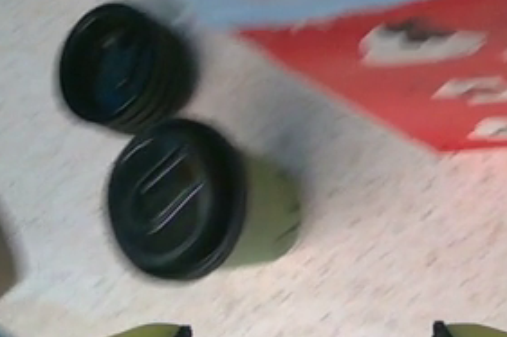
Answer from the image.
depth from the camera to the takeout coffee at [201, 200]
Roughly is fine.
353 mm
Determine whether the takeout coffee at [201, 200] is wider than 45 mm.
yes
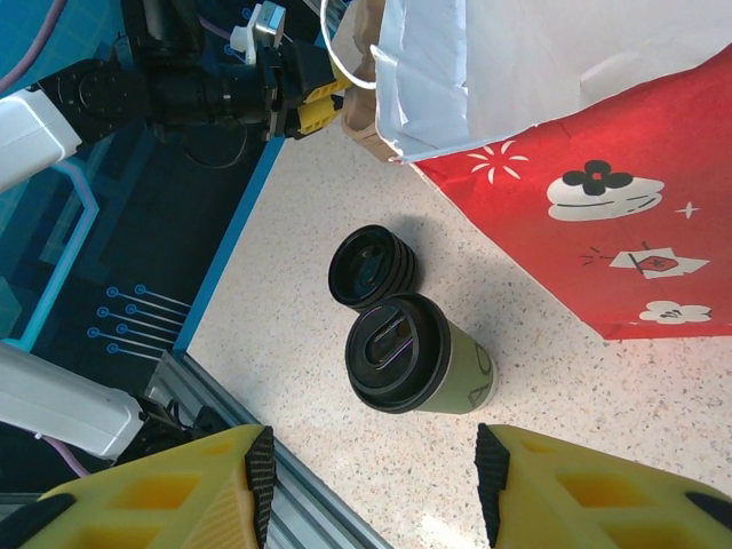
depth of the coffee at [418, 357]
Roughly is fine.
293 mm
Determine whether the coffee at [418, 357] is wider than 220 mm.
no
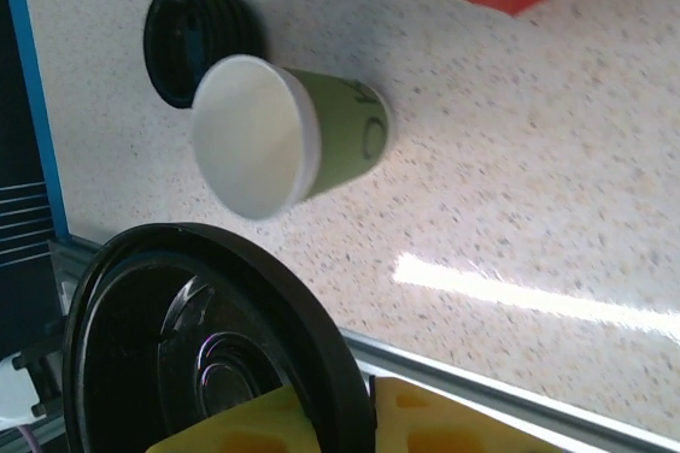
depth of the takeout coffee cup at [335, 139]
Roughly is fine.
250 mm
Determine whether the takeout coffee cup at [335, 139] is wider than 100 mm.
no
